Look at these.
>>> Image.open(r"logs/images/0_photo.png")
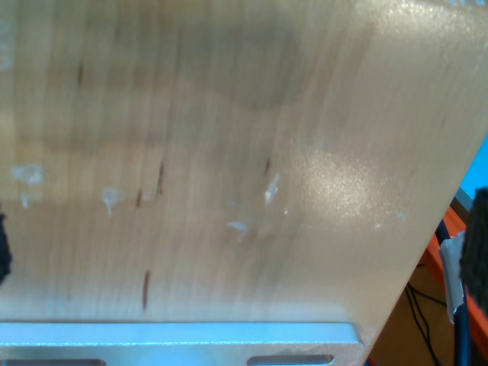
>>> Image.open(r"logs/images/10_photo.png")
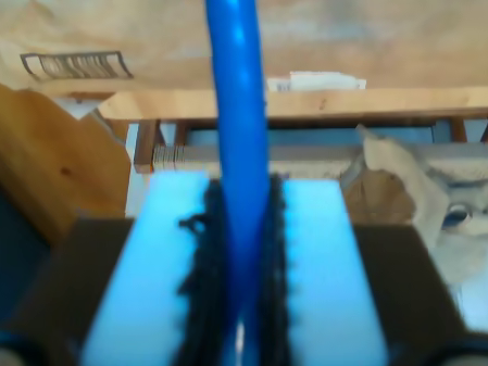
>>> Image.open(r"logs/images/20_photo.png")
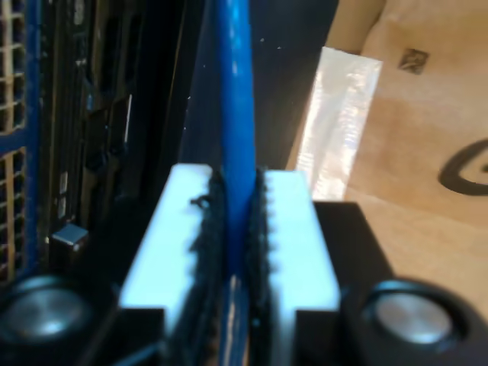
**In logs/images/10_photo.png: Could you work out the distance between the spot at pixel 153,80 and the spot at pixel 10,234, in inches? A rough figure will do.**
88in

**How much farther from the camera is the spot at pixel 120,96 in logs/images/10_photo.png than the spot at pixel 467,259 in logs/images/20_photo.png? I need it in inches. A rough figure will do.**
10in

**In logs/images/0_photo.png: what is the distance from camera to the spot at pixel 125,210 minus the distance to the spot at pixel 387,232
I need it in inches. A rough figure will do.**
-1in

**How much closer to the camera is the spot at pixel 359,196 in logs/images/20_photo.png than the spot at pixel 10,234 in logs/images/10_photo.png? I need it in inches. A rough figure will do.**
84in

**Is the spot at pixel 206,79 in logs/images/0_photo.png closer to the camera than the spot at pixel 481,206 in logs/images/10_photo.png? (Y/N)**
Y

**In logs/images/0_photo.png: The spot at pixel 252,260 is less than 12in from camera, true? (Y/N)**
Y

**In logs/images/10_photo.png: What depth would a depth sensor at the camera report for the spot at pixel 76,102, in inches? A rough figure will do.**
22in

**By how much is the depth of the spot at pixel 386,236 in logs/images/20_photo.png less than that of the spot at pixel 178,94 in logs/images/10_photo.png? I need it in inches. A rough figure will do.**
9in

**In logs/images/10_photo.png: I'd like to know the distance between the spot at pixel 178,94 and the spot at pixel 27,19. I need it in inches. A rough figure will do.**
9in

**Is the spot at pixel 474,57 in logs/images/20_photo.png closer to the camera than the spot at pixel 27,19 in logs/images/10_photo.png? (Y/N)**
Y

